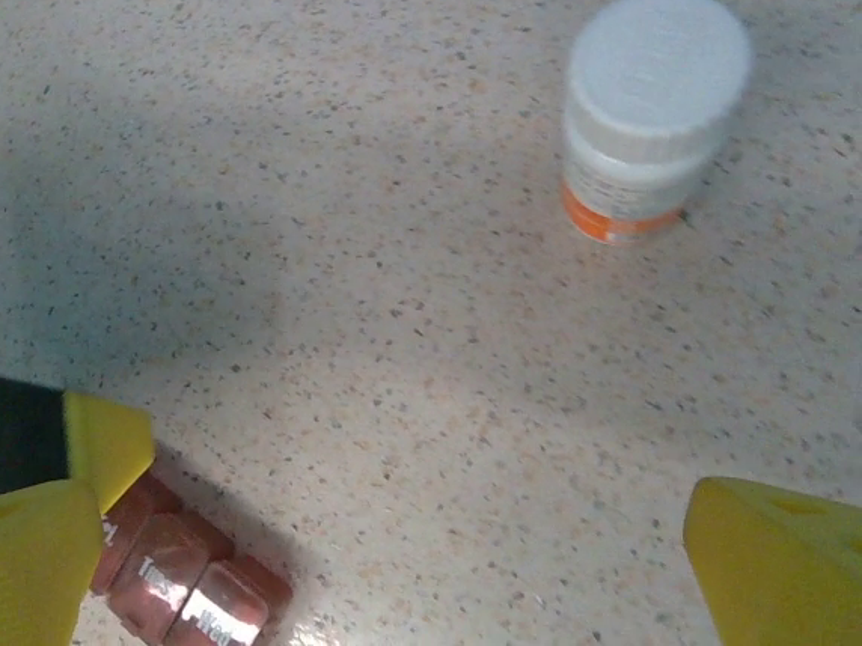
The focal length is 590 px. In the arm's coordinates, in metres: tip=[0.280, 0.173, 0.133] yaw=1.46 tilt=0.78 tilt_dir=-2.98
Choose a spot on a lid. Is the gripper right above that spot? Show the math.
Lid: pixel (659, 70)
Where the gripper would land: (481, 483)
Gap right in the image: about 0.058 m
Gap up in the image: about 0.097 m
Image right, in the arm's axes = (cos(yaw), sin(yaw)) = (cos(1.46), sin(1.46)) = (0.111, 0.994)
Image up, in the arm's axes = (-sin(yaw), cos(yaw)) = (-0.994, 0.111)
Move = gap right * image right + gap up * image up = 0.058 * (0.111, 0.994) + 0.097 * (-0.994, 0.111) = (-0.090, 0.068) m
New position = tip + move = (0.280, 0.173) + (-0.090, 0.068) = (0.190, 0.241) m
Length of the move = sqrt((-0.090)^2 + 0.068^2) = 0.113 m
Lined up (within 0.02 m)? 0.113 >= 0.02, so no
